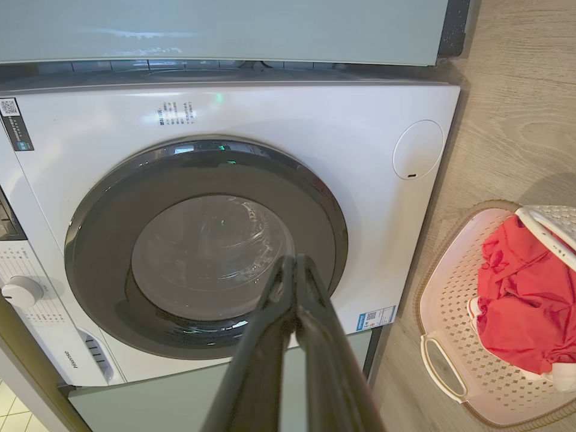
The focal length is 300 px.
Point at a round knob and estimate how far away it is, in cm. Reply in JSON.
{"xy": [22, 290], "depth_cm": 46.1}
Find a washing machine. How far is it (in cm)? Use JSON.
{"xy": [134, 183], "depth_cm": 40.8}
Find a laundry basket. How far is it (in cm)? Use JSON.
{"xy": [518, 404], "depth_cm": 39.6}
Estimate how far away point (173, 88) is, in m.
0.402
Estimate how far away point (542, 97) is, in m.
0.416
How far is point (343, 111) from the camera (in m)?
0.478
